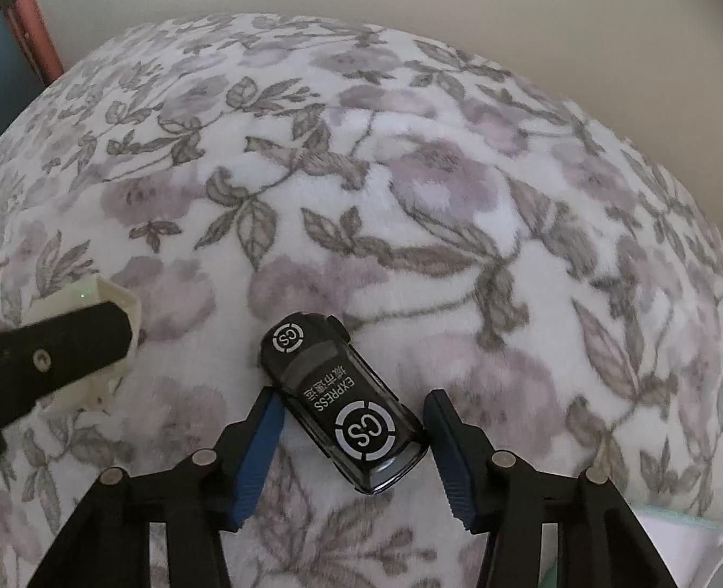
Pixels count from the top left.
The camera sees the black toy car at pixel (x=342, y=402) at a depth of 3.9 inches.
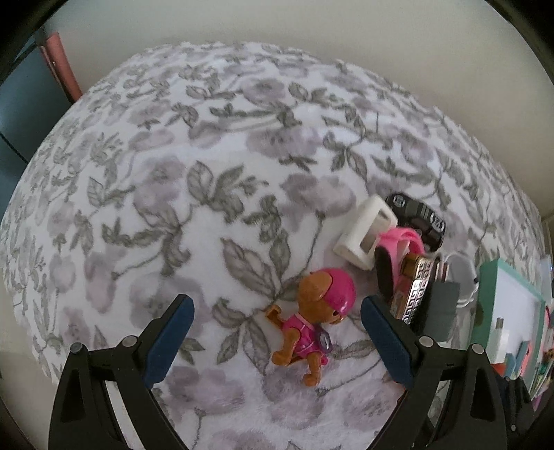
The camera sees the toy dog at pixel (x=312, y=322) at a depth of 5.1 inches.
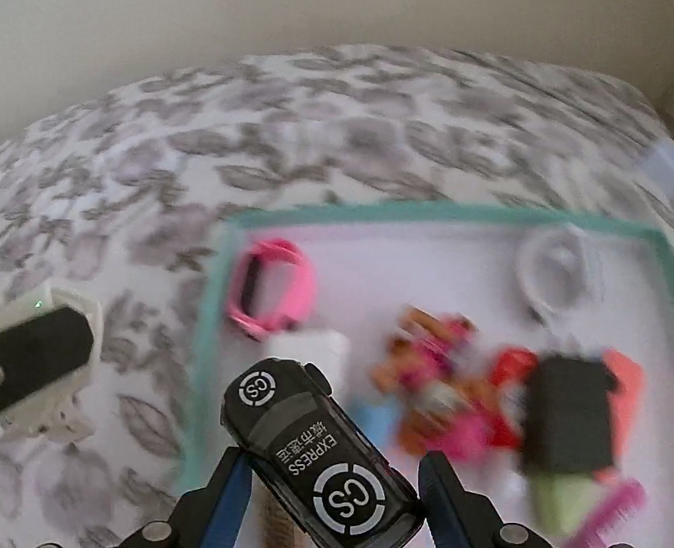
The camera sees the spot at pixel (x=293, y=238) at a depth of 9.9 inches.
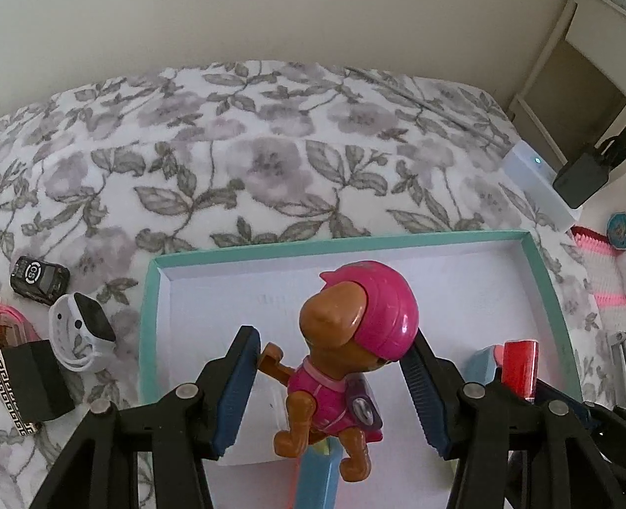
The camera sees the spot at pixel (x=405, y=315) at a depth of 3.6 inches.
